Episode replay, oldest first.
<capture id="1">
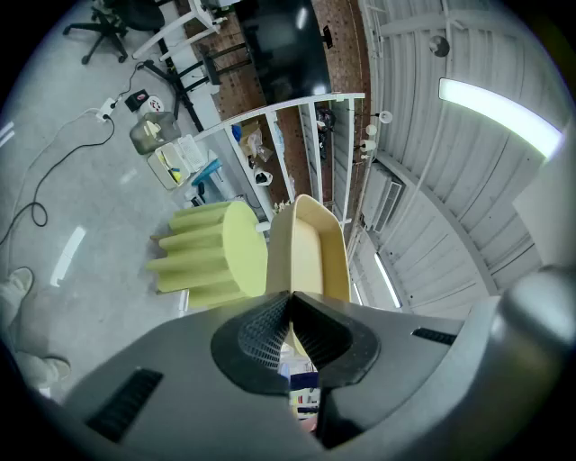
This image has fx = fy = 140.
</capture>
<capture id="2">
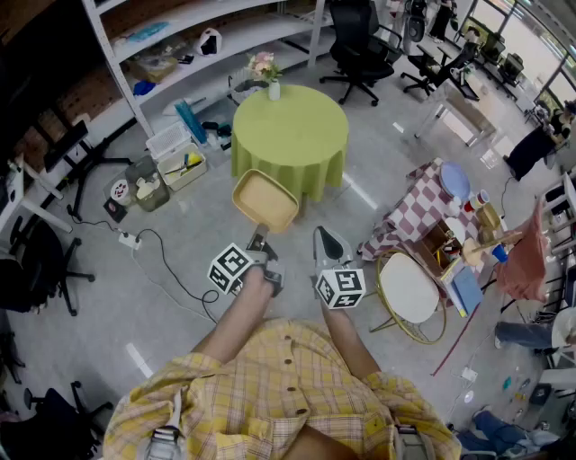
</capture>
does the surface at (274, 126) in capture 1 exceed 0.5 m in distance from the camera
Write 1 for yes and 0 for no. 1
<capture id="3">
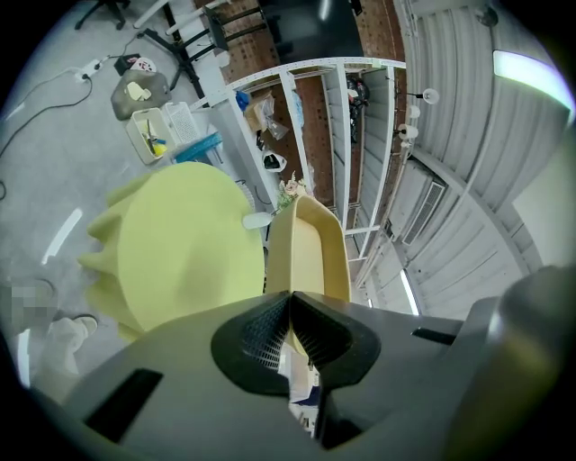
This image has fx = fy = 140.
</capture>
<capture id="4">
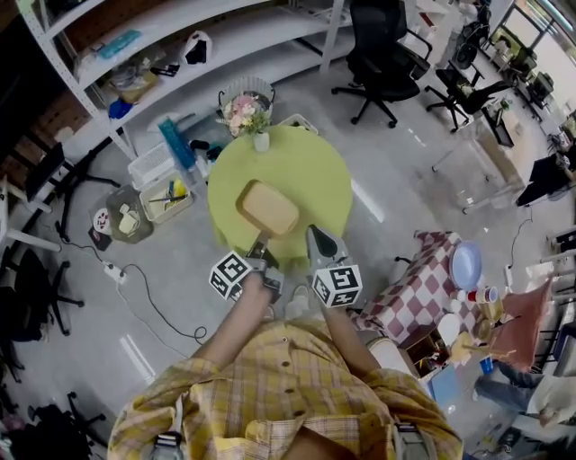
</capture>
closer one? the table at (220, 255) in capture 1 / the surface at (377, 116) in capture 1 the table at (220, 255) in capture 1
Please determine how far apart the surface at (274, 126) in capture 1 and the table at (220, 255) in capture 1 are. about 1.37 m
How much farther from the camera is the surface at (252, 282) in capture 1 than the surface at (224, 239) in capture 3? 0.31 m
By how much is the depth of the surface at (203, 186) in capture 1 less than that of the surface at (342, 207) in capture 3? 0.34 m
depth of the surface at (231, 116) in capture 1 about 1.57 m
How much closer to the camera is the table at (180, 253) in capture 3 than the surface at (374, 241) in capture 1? 3.09 m
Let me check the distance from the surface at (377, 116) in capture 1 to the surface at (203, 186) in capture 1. about 2.46 m
